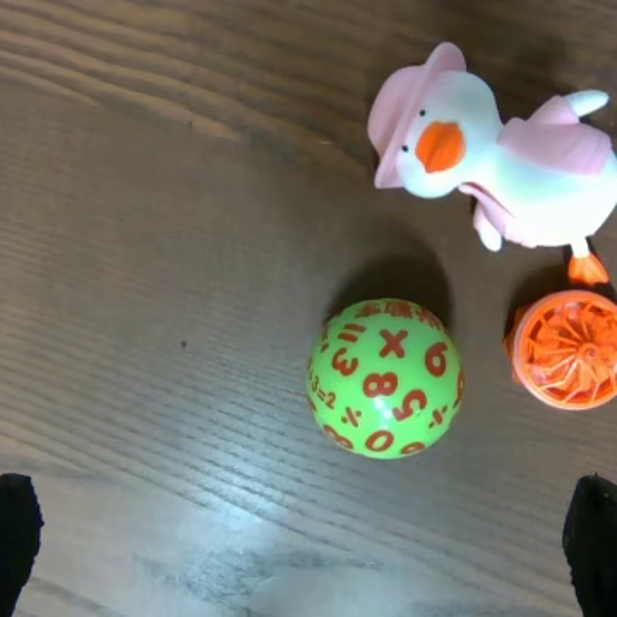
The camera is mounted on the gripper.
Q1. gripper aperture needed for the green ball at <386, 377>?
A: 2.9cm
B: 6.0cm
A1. B

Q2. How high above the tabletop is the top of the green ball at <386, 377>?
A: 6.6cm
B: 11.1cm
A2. A

